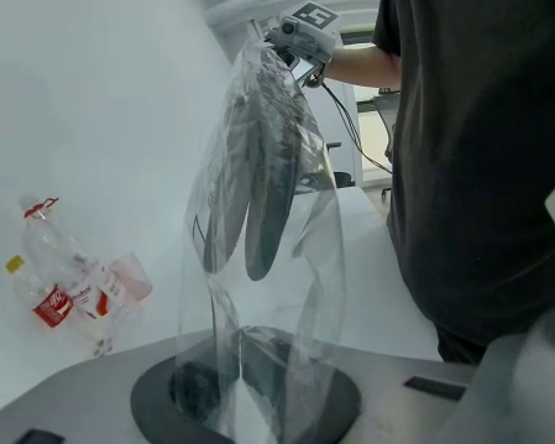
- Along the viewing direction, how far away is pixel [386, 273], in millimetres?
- ~312 millimetres
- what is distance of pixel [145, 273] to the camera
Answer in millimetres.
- ~359 millimetres
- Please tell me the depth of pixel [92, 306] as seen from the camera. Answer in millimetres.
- ~201 millimetres
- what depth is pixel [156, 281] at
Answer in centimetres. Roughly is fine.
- ~38 centimetres
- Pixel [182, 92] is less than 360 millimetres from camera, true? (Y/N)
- N
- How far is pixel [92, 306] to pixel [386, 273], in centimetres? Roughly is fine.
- ~52 centimetres
